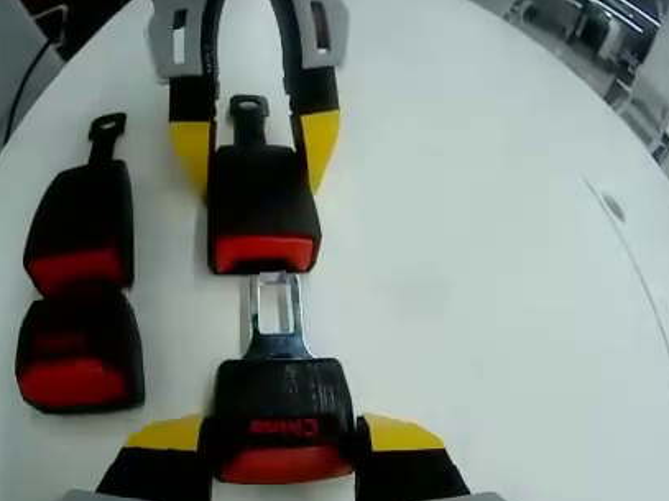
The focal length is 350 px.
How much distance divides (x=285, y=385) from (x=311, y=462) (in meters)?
0.030

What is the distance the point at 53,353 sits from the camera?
8.9 centimetres

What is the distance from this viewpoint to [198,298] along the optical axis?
0.153 meters

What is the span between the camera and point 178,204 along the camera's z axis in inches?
7.13

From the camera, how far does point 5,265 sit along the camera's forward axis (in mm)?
128

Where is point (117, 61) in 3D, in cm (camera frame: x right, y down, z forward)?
(-20.5, -19.8, 26.3)

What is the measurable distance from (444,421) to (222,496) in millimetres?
105

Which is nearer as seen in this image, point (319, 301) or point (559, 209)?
point (319, 301)

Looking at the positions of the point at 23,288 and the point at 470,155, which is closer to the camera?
the point at 23,288

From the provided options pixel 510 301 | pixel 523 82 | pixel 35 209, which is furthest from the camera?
pixel 523 82

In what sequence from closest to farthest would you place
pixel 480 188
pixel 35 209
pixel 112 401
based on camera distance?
pixel 112 401, pixel 35 209, pixel 480 188

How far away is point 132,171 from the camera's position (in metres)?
0.187

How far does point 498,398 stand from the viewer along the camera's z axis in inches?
6.37

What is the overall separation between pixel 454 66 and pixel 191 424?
44.6 centimetres

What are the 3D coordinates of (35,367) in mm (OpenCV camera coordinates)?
(-104, 40, 84)

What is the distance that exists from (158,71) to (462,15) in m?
0.754

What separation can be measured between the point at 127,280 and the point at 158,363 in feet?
0.129

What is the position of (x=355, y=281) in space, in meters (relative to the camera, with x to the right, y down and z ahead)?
(0.011, 0.016, 0.182)

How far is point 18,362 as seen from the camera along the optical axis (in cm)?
8.3

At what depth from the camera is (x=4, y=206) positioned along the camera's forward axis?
14.7 cm

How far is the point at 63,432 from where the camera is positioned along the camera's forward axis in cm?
9.6

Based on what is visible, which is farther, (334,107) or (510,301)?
(510,301)

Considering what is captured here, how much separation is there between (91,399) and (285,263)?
10.1 cm
